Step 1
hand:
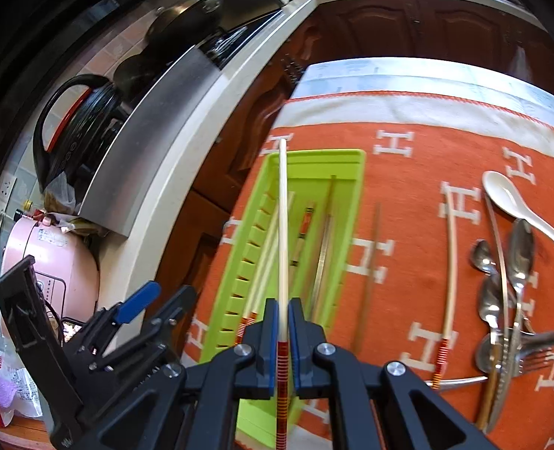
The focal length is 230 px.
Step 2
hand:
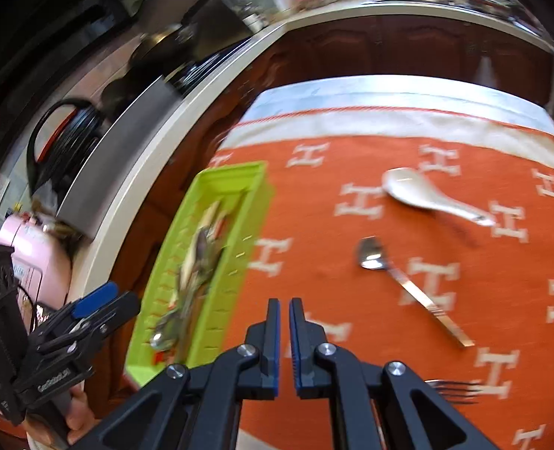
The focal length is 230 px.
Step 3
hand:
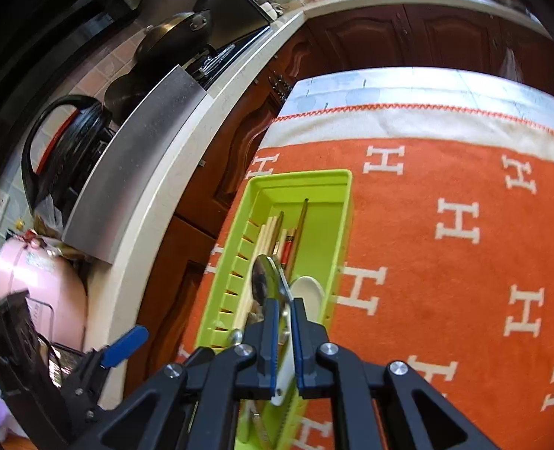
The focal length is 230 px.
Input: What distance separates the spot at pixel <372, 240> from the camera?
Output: Maybe 0.205 meters.
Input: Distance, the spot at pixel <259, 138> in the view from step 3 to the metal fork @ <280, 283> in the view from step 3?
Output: About 0.364 meters apart.
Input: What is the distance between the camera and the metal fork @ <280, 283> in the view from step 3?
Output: Estimated at 0.196 meters.
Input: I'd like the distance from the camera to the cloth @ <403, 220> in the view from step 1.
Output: Roughly 0.206 meters.
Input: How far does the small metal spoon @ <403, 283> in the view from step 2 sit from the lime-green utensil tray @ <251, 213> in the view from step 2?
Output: Around 0.168 meters, point to point.
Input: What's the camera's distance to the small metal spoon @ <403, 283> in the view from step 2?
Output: Depth: 0.173 meters.
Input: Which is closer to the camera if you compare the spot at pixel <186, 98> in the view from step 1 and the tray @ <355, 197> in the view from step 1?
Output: The tray @ <355, 197> in the view from step 1 is closer.
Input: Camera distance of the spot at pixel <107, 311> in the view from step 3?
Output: It's 0.226 meters away.
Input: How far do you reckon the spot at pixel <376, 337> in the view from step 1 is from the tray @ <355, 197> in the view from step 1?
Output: Around 0.128 meters.
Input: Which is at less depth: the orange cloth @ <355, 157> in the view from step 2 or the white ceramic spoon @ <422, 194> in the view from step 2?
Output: I'd say the white ceramic spoon.
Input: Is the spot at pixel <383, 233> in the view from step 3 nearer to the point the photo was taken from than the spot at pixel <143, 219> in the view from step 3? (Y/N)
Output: Y.
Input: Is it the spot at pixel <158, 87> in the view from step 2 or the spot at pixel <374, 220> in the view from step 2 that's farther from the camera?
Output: It's the spot at pixel <158, 87> in the view from step 2.
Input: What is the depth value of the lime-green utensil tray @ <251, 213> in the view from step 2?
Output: Depth: 0.244 meters.
